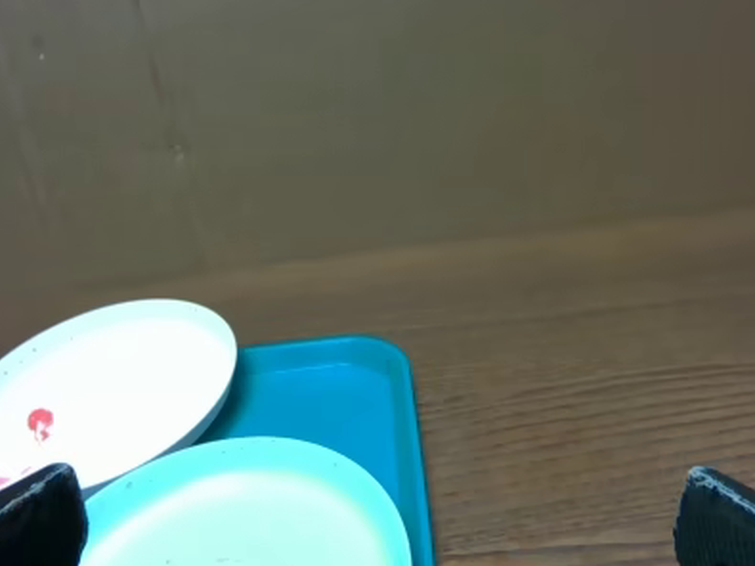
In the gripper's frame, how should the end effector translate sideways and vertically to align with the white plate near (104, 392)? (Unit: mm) Shift 195 millimeters to the left and 188 millimeters down.
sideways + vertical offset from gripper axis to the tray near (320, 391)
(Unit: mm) The alignment correction needed for the tray near (320, 391) in the gripper's frame is 41 millimeters to the left and 178 millimeters down.
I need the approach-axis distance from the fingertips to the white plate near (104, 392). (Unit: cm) Roughly 29.0 centimeters.
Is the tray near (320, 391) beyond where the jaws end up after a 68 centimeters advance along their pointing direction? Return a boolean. False
